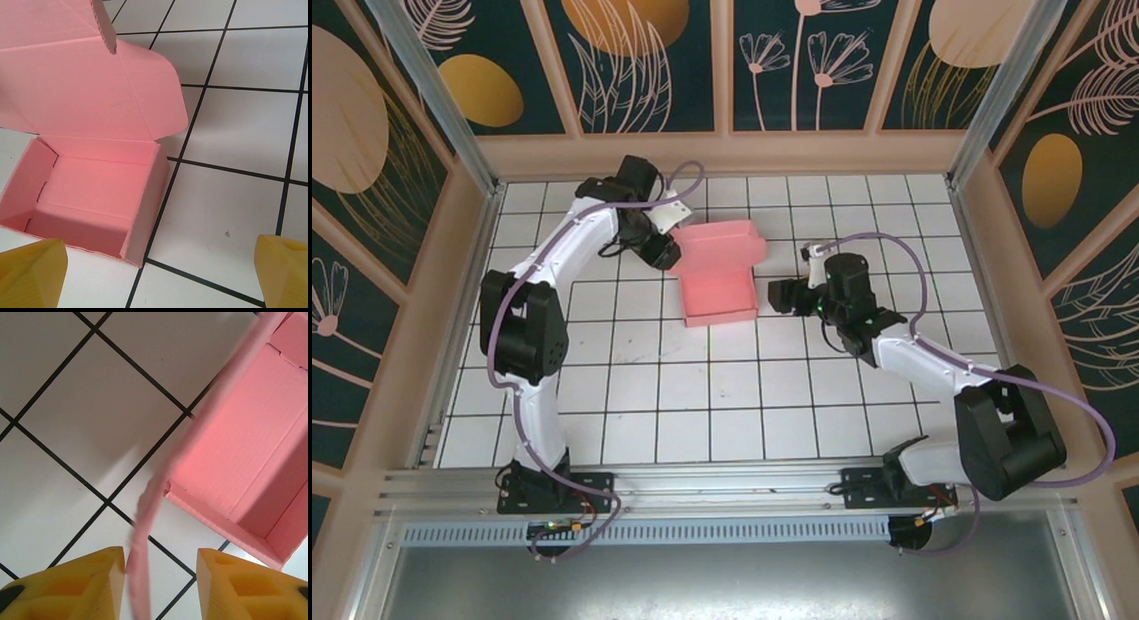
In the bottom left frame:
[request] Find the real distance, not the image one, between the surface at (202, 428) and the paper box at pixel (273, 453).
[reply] 6.5 centimetres
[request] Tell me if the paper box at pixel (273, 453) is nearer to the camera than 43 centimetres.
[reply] yes
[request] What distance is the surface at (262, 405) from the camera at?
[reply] 21.2 centimetres
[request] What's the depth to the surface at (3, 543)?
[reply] 21.1 centimetres
